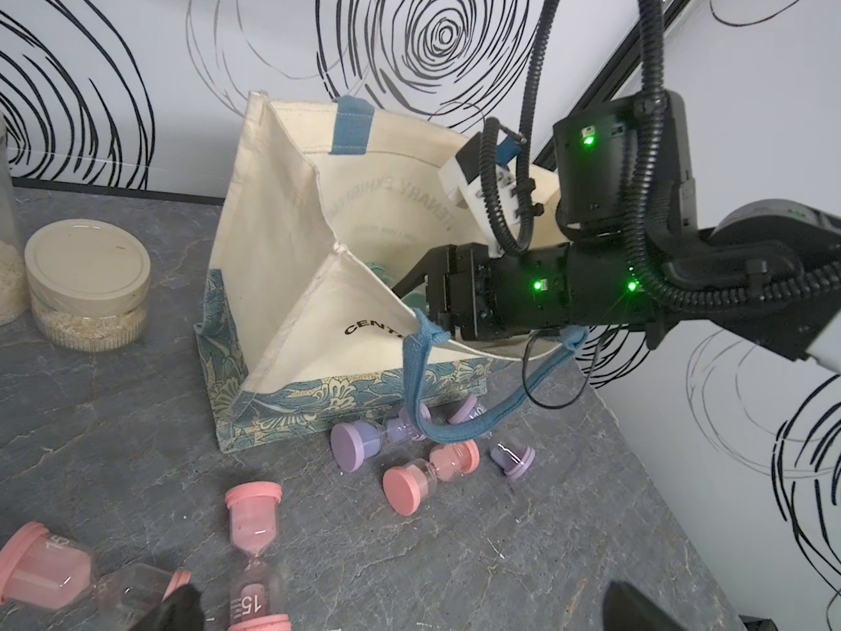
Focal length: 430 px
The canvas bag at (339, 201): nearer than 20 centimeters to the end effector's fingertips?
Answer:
no
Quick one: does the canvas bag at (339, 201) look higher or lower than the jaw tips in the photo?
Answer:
higher
